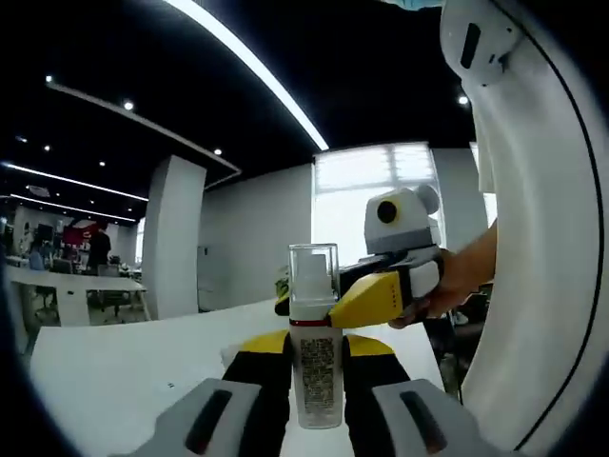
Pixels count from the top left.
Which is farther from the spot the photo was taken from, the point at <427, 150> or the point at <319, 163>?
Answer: the point at <319, 163>
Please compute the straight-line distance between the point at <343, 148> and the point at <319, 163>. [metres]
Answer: 0.43 metres
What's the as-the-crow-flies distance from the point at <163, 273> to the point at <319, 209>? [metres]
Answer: 2.32 metres
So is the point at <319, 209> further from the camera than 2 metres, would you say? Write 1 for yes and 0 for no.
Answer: 1
